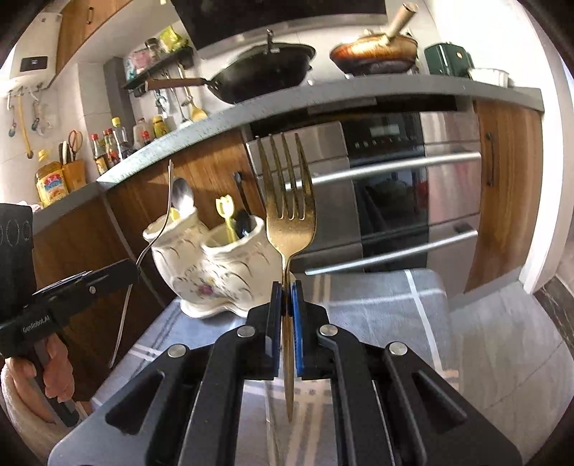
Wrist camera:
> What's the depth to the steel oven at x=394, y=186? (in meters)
0.457
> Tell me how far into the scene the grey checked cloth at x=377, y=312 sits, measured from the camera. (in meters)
0.237
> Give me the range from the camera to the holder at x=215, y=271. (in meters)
0.245
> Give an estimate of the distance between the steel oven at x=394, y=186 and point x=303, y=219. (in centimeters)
40.5
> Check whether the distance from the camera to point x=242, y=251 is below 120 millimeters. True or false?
False.
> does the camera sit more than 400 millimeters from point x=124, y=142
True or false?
True.
